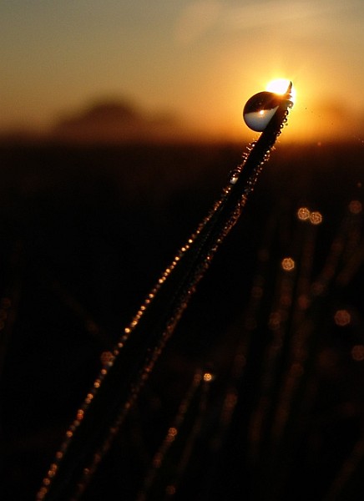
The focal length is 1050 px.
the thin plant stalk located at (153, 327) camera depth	95 millimeters
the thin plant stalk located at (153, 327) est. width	3 millimeters
